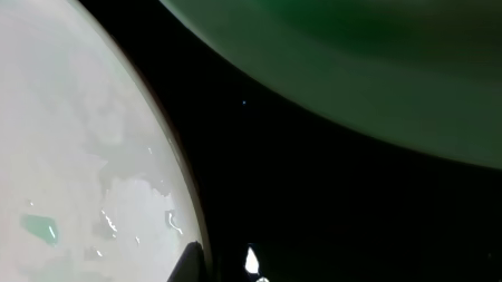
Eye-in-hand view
My fingers vs the smeared plate at (17, 141): how far apart, left to right?
[A] 6 centimeters right
[B] 6 centimeters left

[B] 6 centimeters left

Would the smeared plate at (17, 141) remain out ahead of the end effector after it moves 9 centimeters forward?
[A] Yes
[B] No

[B] No

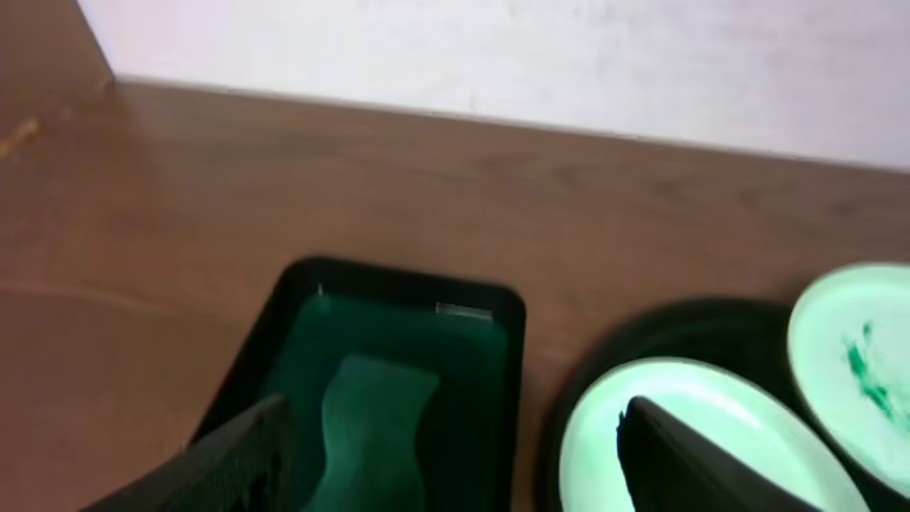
My fingers vs the sponge at (373, 425): how far apart, left to right?
[A] 5 centimeters left
[B] 5 centimeters right

[A] 5 centimeters left

Would the sponge at (373, 425) remain out ahead of the end effector after it moves 7 centimeters forward?
[A] No
[B] Yes

[B] Yes

